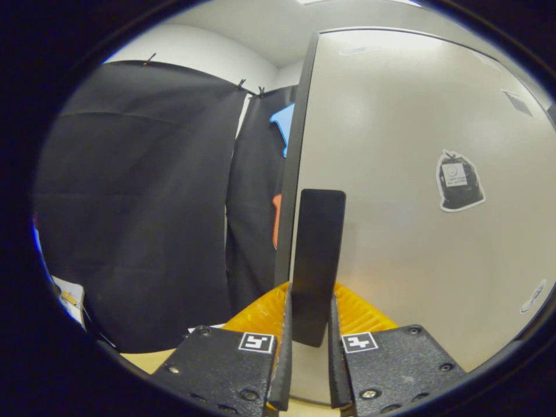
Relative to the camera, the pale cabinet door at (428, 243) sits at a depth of ten centimetres.
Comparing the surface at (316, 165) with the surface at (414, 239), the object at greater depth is the surface at (316, 165).
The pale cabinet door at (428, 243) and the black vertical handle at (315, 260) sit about nine centimetres from each other.
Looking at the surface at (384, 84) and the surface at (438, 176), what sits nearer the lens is the surface at (438, 176).
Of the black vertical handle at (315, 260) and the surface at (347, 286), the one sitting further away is the surface at (347, 286).
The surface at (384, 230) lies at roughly twelve centimetres from the camera.
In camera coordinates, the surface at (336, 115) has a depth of fifteen centimetres.
